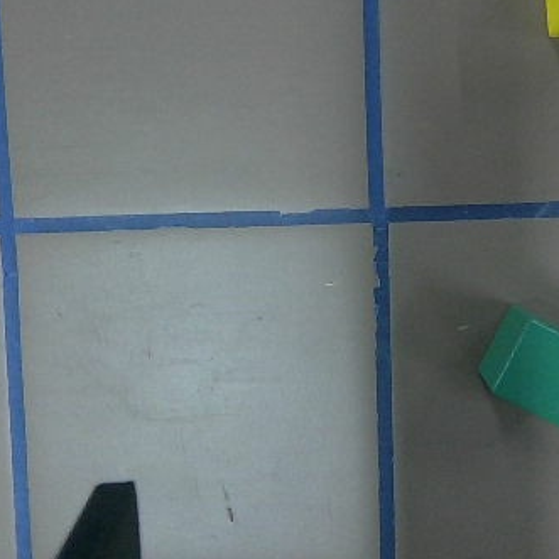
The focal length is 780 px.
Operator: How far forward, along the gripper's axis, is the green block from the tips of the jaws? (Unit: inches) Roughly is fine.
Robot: Along where the gripper points, the separation between its tips and the green block is 11 inches.
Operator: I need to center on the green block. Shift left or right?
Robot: For alignment with the green block, the direction of travel is right.
